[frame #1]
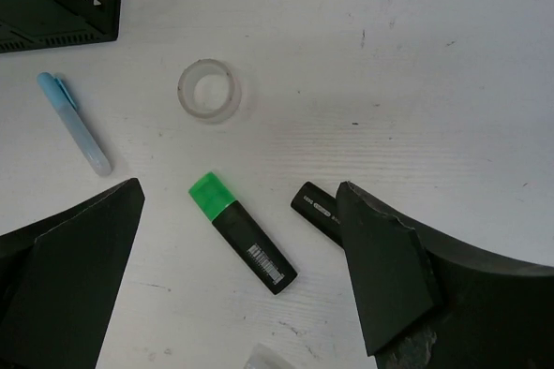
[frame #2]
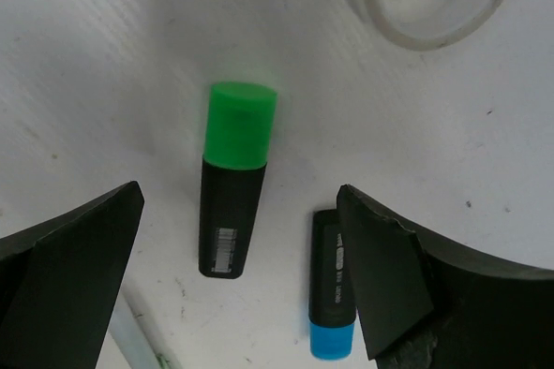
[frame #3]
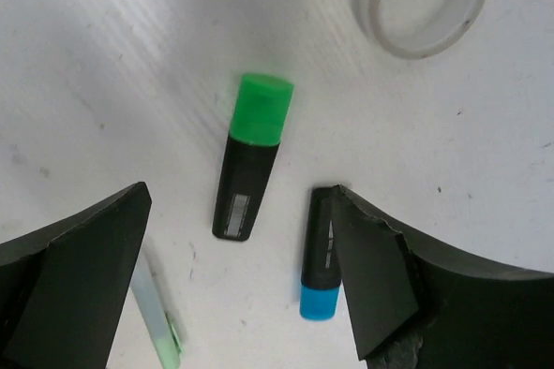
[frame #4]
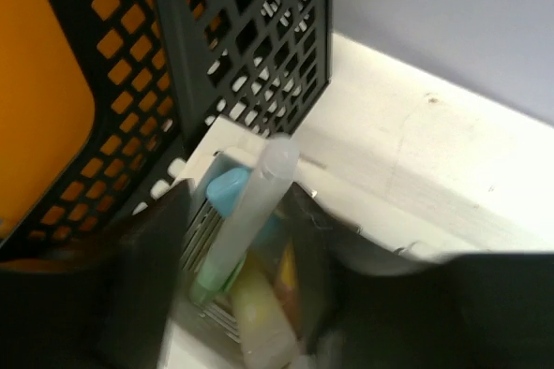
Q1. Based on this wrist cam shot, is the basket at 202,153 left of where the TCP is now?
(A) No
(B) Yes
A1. B

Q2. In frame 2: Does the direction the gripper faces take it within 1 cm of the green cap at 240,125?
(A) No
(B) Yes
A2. A

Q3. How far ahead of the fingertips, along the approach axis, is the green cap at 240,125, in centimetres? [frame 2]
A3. 1.5 cm

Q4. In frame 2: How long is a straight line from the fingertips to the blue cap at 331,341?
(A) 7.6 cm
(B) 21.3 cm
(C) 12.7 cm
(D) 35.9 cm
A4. C

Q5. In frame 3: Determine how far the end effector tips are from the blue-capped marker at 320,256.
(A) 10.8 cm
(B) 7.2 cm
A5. A

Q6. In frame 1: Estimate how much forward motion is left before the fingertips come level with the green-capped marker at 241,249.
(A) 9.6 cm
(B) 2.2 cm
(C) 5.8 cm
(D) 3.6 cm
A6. D

